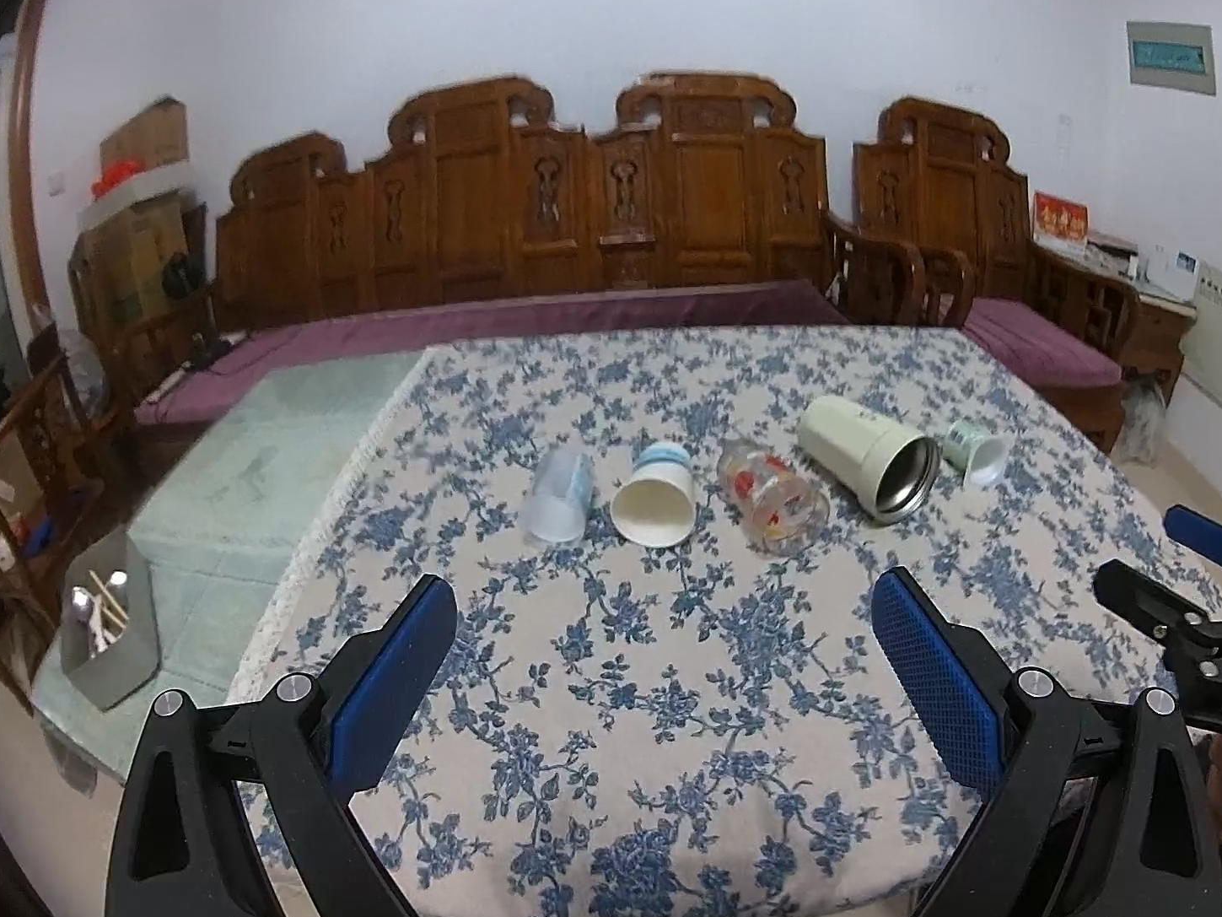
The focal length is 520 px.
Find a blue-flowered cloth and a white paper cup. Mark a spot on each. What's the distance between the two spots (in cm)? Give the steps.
Blue-flowered cloth: at (677, 741), depth: about 28.9 cm
White paper cup: at (654, 505), depth: about 43.0 cm
Offset in the image plane: about 13.7 cm
Depth offset = 43.0 - 28.9 = 14.1 cm
Straight-line distance = sqrt(offset in the image plane^2 + depth offset^2) = sqrt(13.7^2 + 14.1^2) = 19.7 cm
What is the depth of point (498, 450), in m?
0.57
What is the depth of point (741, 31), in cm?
119.2
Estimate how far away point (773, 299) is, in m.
1.33
